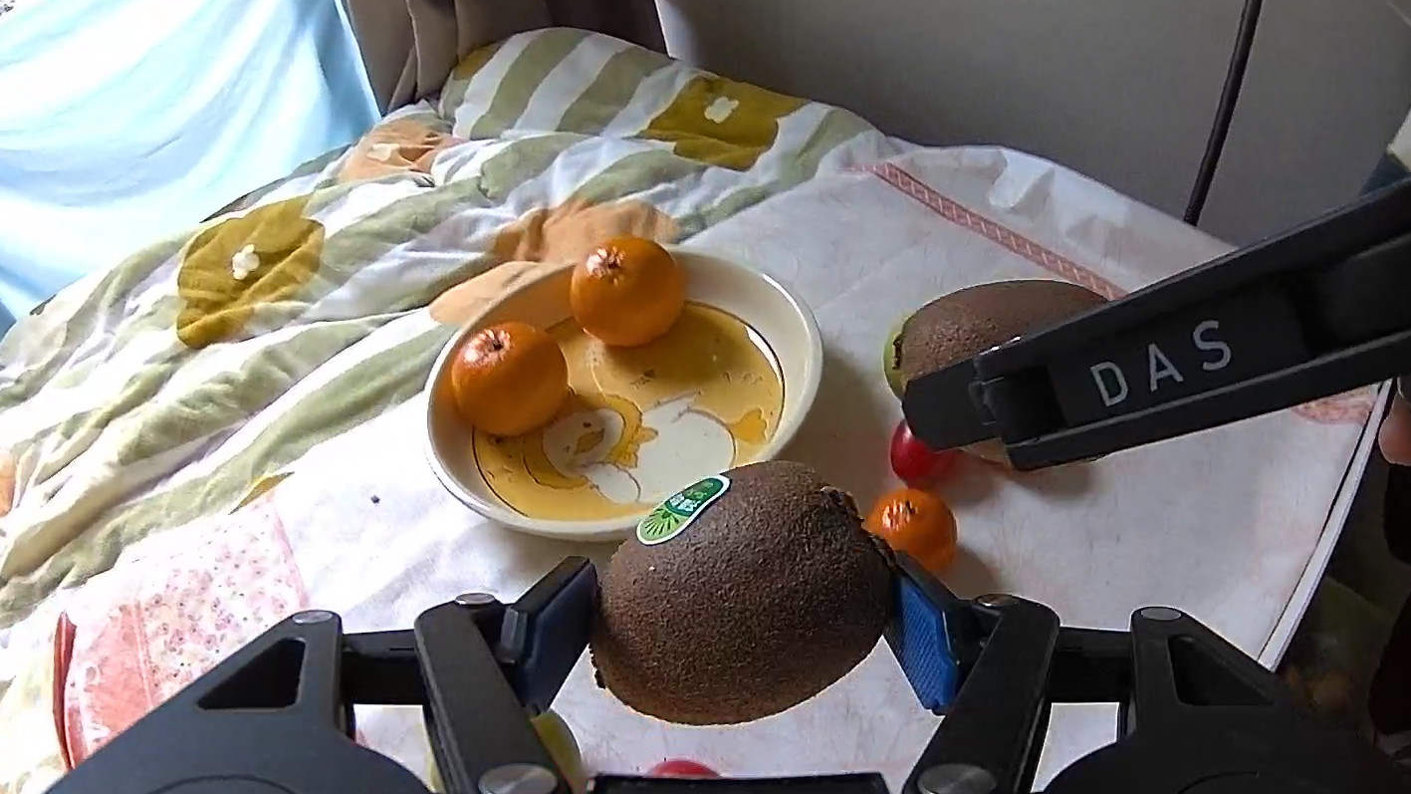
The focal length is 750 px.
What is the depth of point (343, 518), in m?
0.35
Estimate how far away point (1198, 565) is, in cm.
27.6
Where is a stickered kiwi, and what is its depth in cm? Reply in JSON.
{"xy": [743, 591], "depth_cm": 12.1}
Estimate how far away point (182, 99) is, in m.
1.06
